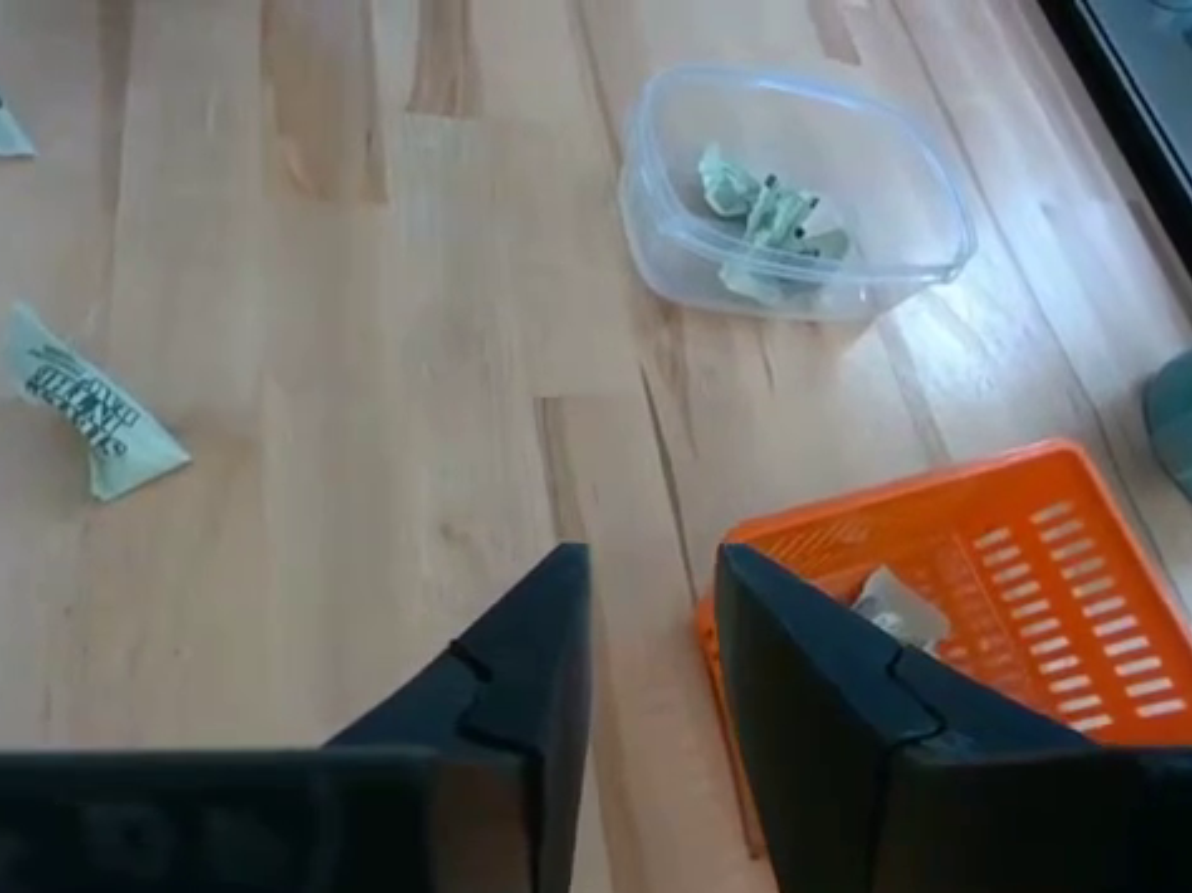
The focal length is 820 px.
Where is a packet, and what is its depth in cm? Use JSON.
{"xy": [137, 451], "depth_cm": 22.5}
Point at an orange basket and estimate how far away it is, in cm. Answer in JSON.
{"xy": [997, 532], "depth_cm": 30.3}
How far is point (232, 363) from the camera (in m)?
0.254
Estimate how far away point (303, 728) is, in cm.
21.7
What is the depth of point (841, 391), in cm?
33.5
